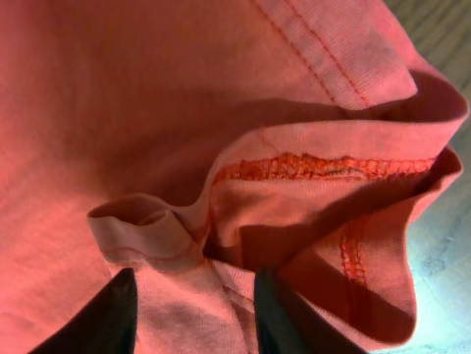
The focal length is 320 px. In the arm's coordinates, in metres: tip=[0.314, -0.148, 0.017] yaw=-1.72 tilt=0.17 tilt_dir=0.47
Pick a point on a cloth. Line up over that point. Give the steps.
Cloth: at (260, 111)
Spot straight below the gripper: (195, 275)
Offset right in the picture ≈ 0.019 m
Offset up in the picture ≈ 0.051 m
Picture right, in the arm's axes = (cos(yaw), sin(yaw)) = (cos(-1.72), sin(-1.72)) = (-0.149, -0.989)
Picture up, in the arm's axes = (-sin(yaw), cos(yaw)) = (0.989, -0.149)
Move = offset right × picture right + offset up × picture up = 0.019 × (-0.149, -0.989) + 0.051 × (0.989, -0.149) = (0.048, -0.026) m
Target = tip + move = (0.314, -0.148) + (0.048, -0.026) = (0.362, -0.174) m
Length of the move = √(0.048² + (-0.026)²) = 0.055 m
Already lined up (within 0.02 m)? 0.055 ≥ 0.02, so no
